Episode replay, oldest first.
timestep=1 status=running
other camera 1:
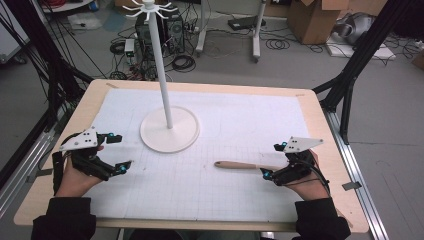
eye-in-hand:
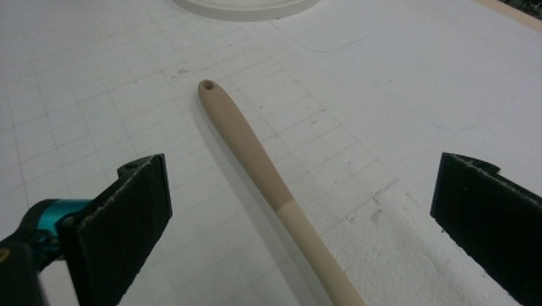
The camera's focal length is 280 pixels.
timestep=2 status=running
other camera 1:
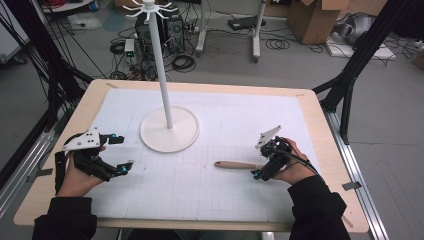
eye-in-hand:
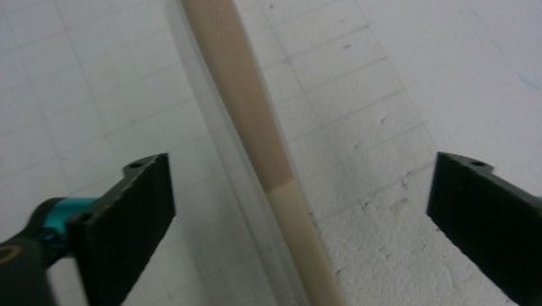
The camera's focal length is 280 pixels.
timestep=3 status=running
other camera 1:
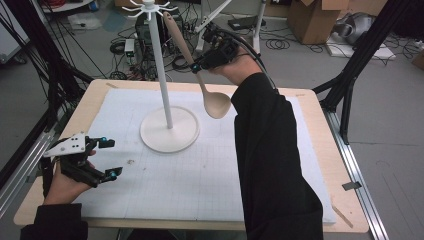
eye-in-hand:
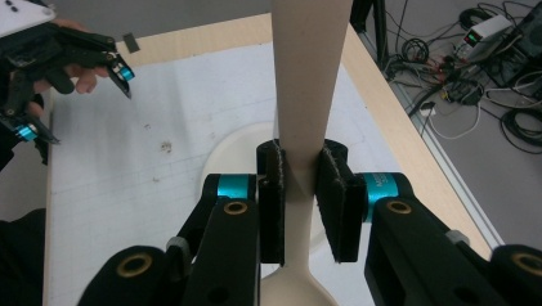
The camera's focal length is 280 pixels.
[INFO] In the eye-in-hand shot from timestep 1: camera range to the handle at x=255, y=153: 183 millimetres
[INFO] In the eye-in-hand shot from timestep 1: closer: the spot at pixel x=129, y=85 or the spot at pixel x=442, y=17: The spot at pixel x=129, y=85
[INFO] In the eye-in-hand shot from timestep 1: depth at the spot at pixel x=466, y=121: 213 millimetres
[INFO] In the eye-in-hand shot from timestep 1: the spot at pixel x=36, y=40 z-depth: 269 millimetres
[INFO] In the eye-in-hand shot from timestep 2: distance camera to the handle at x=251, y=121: 128 millimetres
